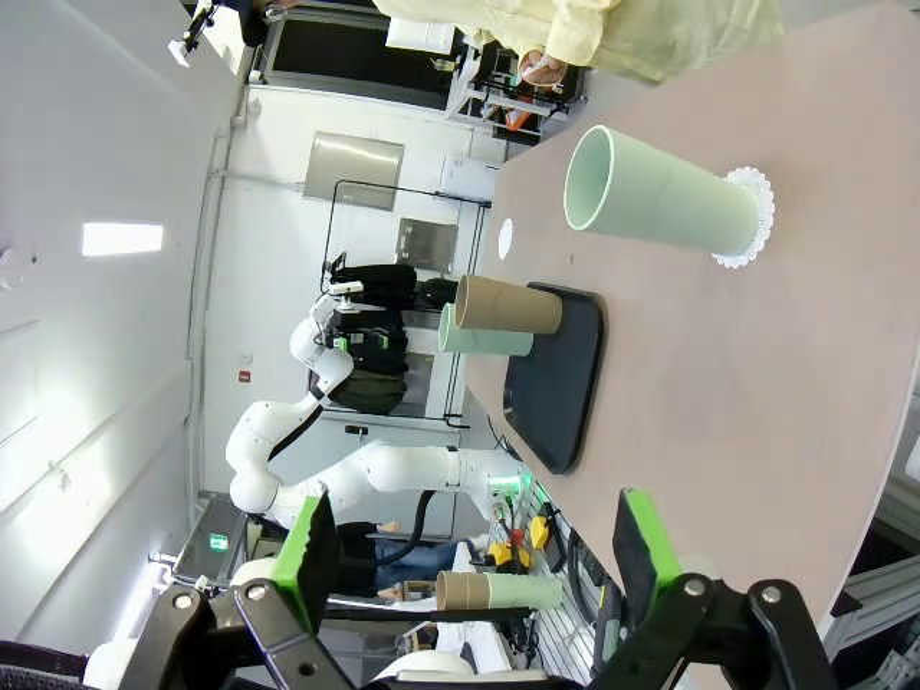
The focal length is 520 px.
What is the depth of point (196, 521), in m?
4.418
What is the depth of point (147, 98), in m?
2.337
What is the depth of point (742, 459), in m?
0.392
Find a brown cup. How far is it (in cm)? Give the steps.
Pixel: (490, 305)
Endpoints: (507, 330), (510, 284)
Span in pixels = √((510 - 507)² + (330 - 284)²) = 46 px
Physical span ≈ 7.0 cm
Distance from the camera = focal length · physical span / span in pixels = 520 · 7.0 / 46 = 79.1 cm
